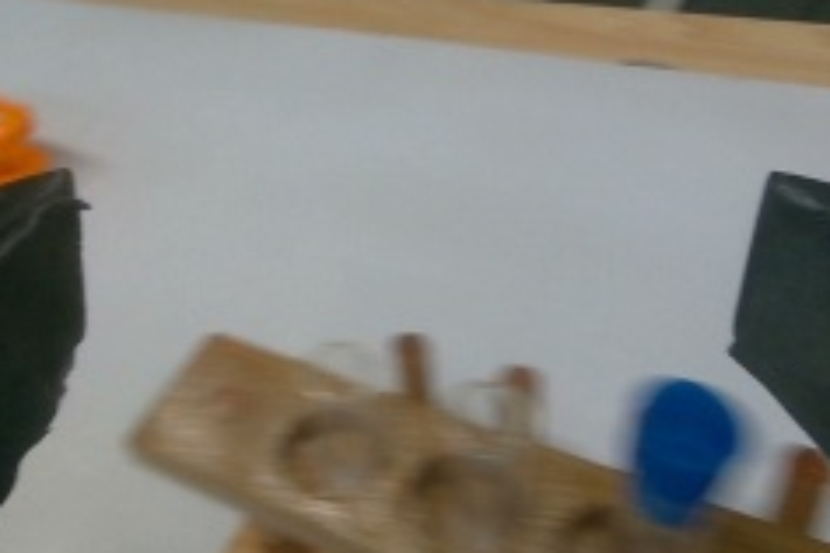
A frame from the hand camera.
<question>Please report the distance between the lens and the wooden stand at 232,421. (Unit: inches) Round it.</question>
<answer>7 in</answer>
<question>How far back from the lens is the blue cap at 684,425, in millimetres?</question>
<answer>113 mm</answer>
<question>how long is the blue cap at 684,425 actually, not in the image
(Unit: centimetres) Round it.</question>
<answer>2 cm</answer>
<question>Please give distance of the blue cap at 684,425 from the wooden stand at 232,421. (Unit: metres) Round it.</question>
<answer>0.10 m</answer>
